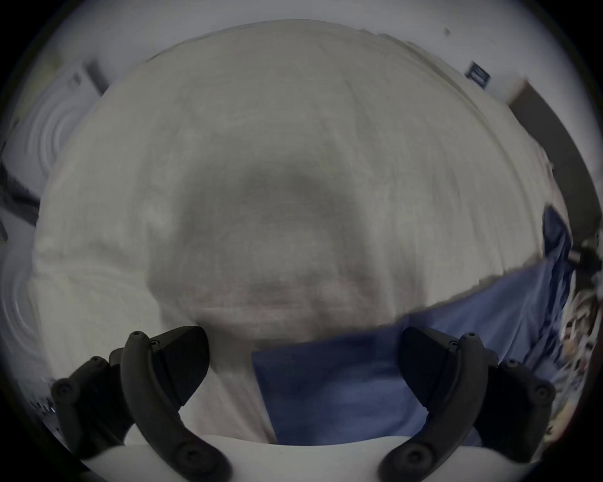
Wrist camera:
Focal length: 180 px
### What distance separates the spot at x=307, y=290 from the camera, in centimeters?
~9.2cm.

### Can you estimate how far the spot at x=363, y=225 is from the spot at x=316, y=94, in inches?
~5.0in.

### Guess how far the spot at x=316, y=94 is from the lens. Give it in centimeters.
~12.3cm.

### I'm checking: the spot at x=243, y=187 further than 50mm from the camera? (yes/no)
Yes.

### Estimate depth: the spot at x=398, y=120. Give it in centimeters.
~11.8cm.

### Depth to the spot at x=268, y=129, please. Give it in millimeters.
~111mm.

